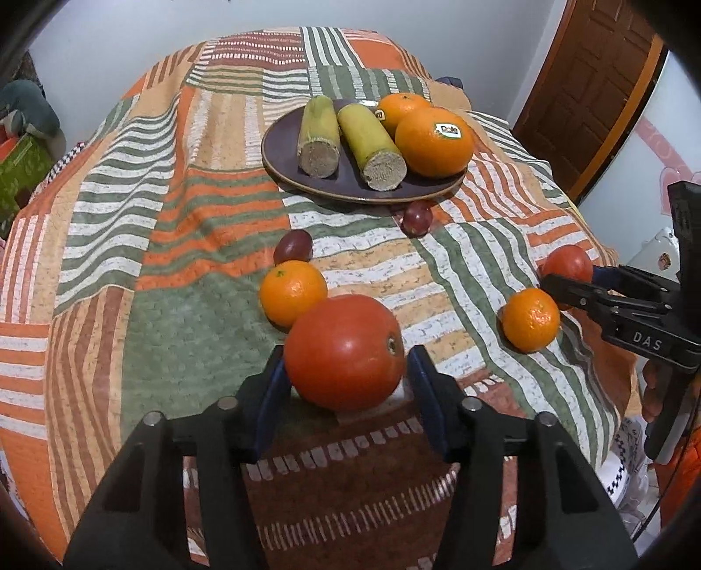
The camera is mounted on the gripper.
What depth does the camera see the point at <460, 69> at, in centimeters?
approx. 118.6 centimetres
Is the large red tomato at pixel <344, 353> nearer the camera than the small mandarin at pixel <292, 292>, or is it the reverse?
the large red tomato
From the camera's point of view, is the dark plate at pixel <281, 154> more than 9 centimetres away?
yes
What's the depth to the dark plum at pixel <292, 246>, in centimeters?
approx. 14.7 centimetres
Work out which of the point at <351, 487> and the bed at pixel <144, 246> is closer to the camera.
the point at <351, 487>
